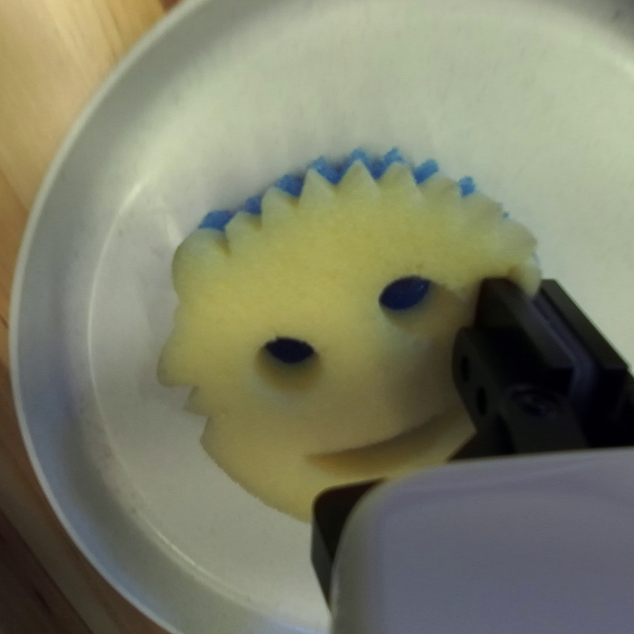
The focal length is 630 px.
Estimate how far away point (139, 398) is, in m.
0.213
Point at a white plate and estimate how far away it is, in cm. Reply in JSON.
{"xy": [56, 306], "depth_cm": 19.1}
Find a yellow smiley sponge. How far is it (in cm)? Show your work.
Position in the image: (344, 377)
Opposite edges: (205, 415), (520, 224)
Span in pixels = √((520 − 205)² + (415 − 224)²) = 368 px
True span ≈ 9.3 cm
Depth = focal length × true span ÷ span in pixels = 630 × 9.3 ÷ 368 = 15.9 cm
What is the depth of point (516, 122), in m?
0.176
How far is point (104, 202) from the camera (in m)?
0.184
